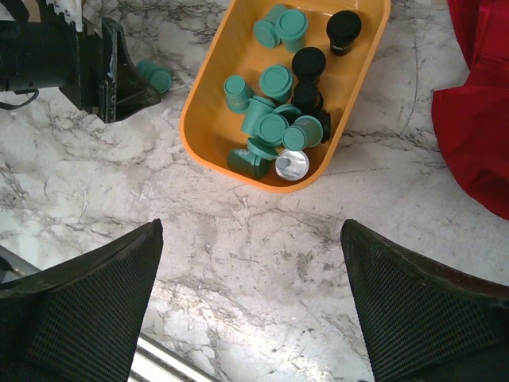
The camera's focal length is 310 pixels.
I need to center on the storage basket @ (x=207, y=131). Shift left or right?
Confirmed: left.
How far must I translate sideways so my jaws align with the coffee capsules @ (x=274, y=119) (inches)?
Maybe 1.0 inches to the right.
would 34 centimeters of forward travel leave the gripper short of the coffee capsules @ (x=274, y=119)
Nope.
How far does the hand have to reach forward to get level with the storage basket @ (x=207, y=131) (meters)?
About 0.215 meters along the axis.
